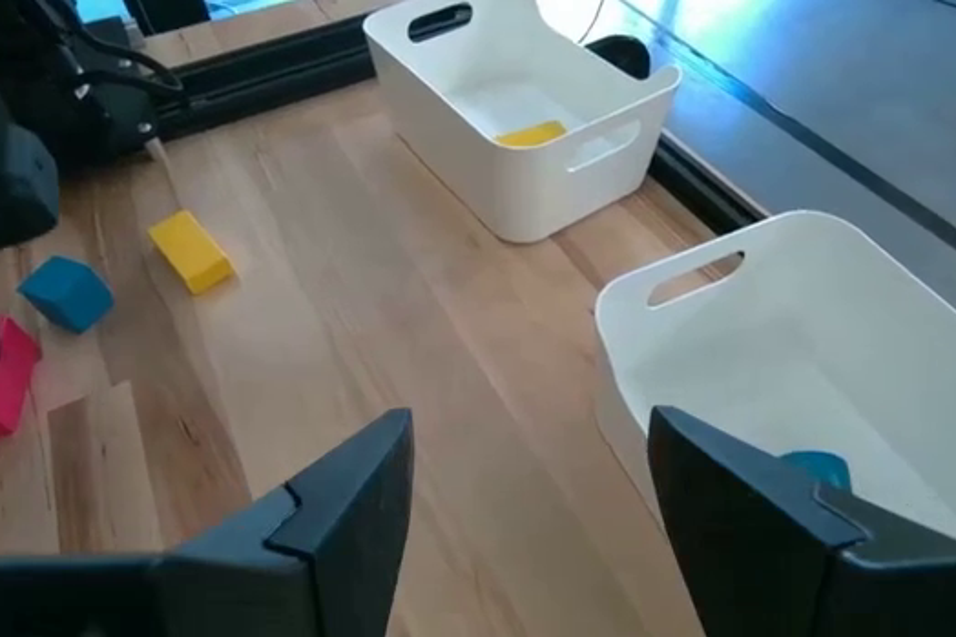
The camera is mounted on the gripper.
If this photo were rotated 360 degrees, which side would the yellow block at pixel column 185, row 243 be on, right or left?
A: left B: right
A
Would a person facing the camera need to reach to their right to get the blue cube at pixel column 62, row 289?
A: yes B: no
A
